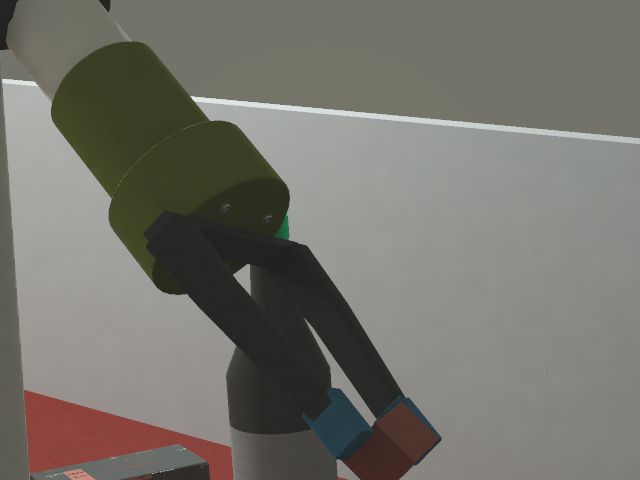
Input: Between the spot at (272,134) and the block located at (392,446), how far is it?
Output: about 1.06 m
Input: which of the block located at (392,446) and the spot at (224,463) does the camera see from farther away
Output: the spot at (224,463)
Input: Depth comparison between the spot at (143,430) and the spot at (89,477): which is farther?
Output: the spot at (143,430)
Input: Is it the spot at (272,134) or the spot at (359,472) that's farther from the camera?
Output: the spot at (272,134)
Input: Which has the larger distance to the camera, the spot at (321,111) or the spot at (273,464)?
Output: the spot at (321,111)
